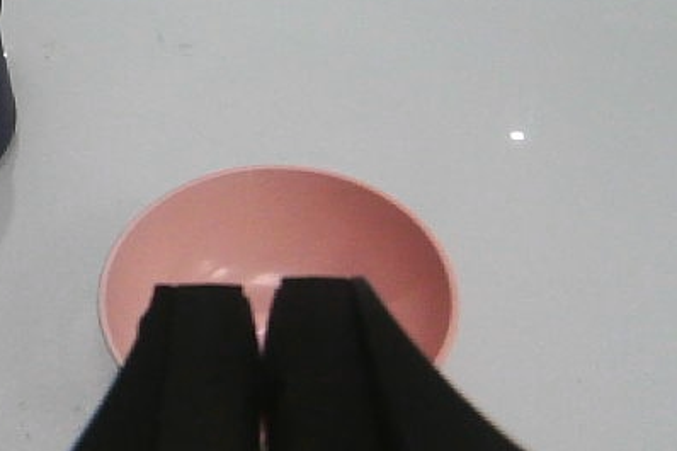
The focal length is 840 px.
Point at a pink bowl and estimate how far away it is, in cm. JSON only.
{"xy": [252, 227], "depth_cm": 37.5}
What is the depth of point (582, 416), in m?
0.335
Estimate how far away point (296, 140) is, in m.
0.478
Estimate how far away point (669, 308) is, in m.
0.377
